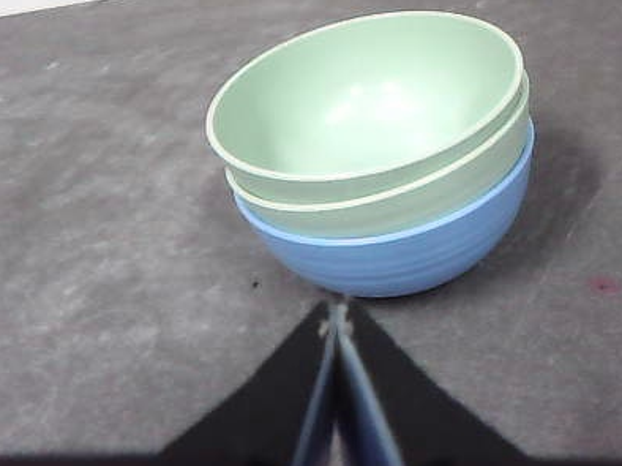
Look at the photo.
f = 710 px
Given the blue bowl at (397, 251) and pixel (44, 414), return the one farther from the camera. Pixel (44, 414)
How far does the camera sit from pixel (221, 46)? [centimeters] 62.8 cm
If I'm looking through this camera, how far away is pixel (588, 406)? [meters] 0.249 m
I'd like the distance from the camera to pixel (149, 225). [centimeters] 42.0 cm
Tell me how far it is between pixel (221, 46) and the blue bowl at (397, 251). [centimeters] 41.5 cm
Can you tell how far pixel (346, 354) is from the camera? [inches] 4.3 in
